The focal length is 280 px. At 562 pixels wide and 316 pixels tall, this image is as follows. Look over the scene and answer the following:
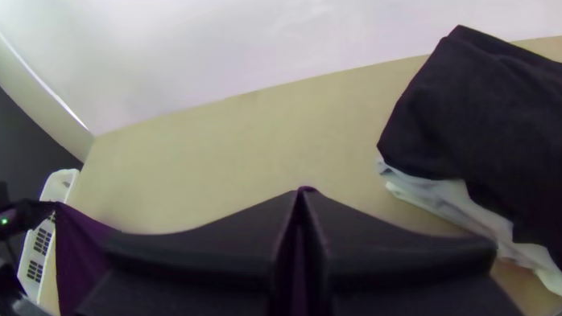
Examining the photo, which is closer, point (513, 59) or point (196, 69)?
point (513, 59)

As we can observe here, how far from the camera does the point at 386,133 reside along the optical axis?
0.233 m

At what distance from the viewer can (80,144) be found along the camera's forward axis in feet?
3.940

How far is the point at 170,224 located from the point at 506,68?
456 millimetres

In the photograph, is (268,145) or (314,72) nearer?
(268,145)

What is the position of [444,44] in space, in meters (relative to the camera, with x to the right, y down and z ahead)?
(0.157, -0.106, 0.216)

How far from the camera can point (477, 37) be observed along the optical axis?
20.1 cm

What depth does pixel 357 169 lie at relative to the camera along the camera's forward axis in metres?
0.312

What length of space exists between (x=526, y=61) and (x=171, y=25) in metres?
0.615

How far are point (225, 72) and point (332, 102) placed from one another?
1.095 ft

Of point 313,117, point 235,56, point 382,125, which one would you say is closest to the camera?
point 382,125

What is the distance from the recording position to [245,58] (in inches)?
22.48

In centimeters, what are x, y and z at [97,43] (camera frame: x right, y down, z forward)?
(-50.4, -28.8, 57.9)

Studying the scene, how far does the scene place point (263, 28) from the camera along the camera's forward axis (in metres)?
0.500

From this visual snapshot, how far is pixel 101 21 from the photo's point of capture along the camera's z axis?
51.6cm

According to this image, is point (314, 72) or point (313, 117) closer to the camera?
point (313, 117)

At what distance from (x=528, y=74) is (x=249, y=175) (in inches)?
13.54

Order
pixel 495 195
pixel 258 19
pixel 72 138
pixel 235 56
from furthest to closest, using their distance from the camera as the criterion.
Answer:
pixel 72 138
pixel 235 56
pixel 258 19
pixel 495 195

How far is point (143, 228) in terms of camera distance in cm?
41.7

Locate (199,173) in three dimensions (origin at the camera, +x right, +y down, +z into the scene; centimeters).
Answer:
(-13.0, 2.6, 42.7)

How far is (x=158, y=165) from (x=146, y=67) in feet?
1.023

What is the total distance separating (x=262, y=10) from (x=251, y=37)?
0.070m

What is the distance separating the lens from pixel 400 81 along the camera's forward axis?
1.139ft
